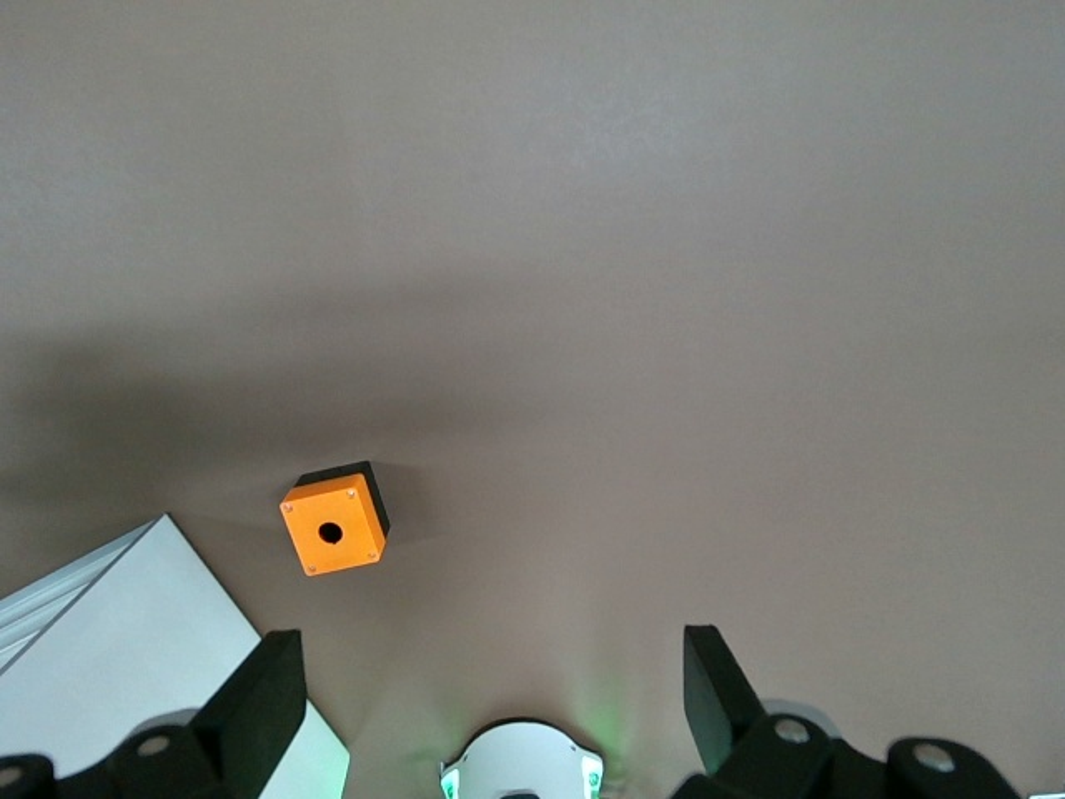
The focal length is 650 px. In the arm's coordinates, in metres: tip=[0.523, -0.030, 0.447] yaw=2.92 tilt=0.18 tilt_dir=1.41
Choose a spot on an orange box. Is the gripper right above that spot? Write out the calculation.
Orange box: at (335, 515)
Where the gripper would land: (513, 323)
Gap right in the picture ~ -0.161 m
Gap up in the picture ~ -0.157 m
Picture right, in the arm's axes = (cos(yaw), sin(yaw)) = (cos(2.92), sin(2.92)) = (-0.976, 0.220)
Picture up, in the arm's axes = (-sin(yaw), cos(yaw)) = (-0.220, -0.976)
Move = gap right * picture right + gap up * picture up = -0.161 * (-0.976, 0.220) + (-0.157) * (-0.220, -0.976) = (0.192, 0.118) m
Target = tip + move = (0.523, -0.030) + (0.192, 0.118) = (0.715, 0.088) m
Distance to move = sqrt(0.192**2 + 0.118**2) = 0.225 m
Lined up (within 0.02 m)? 0.225 >= 0.02, so no
